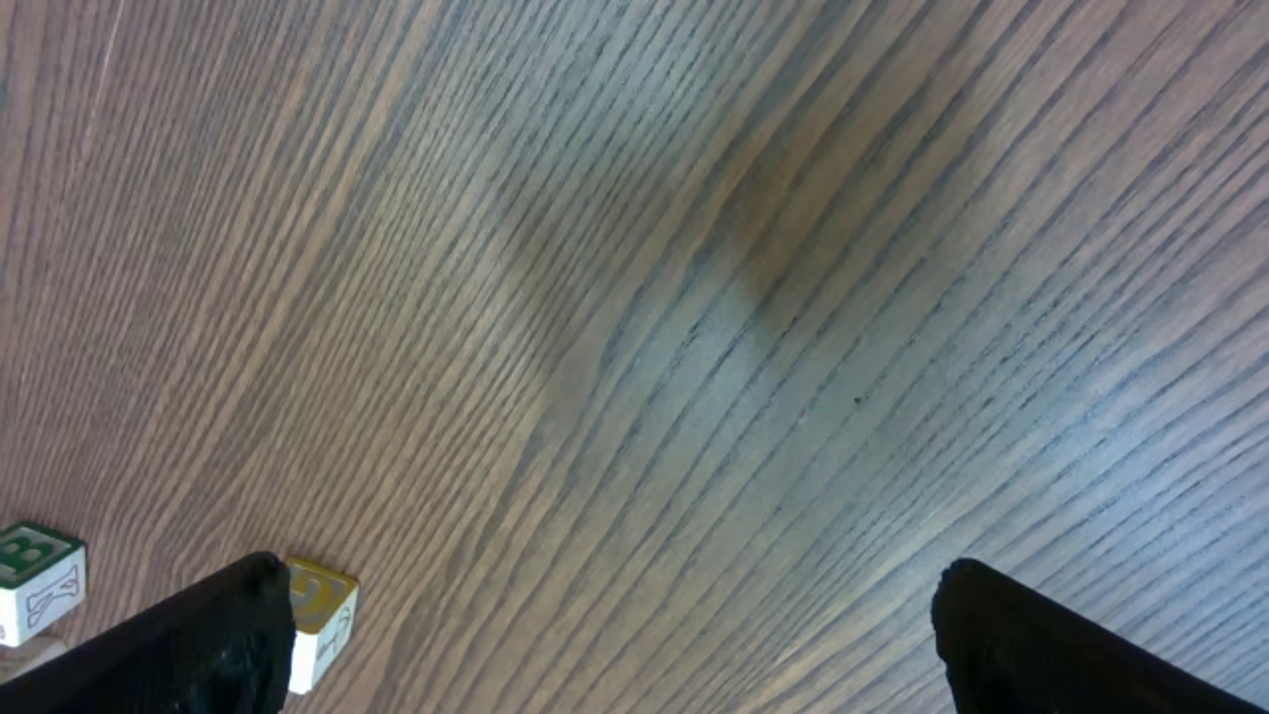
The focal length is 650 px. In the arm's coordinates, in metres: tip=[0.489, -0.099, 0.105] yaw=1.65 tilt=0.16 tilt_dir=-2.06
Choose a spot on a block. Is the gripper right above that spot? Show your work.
Block: at (42, 554)
Where the gripper would land: (677, 348)
Offset right in the image ≈ -0.254 m
Offset up in the image ≈ -0.098 m
Image right, in the arm's axes = (cos(yaw), sin(yaw)) = (cos(1.65), sin(1.65)) = (-0.079, 0.997)
Image up, in the arm's axes = (-sin(yaw), cos(yaw)) = (-0.997, -0.079)
Move = offset right * image right + offset up * image up = -0.254 * (-0.079, 0.997) + (-0.098) * (-0.997, -0.079) = (0.118, -0.245) m
Target = tip + move = (0.489, -0.099) + (0.118, -0.245) = (0.607, -0.344) m
Length of the move = sqrt(0.118^2 + (-0.245)^2) = 0.272 m
Lined up (within 0.02 m)? 0.272 >= 0.02, so no
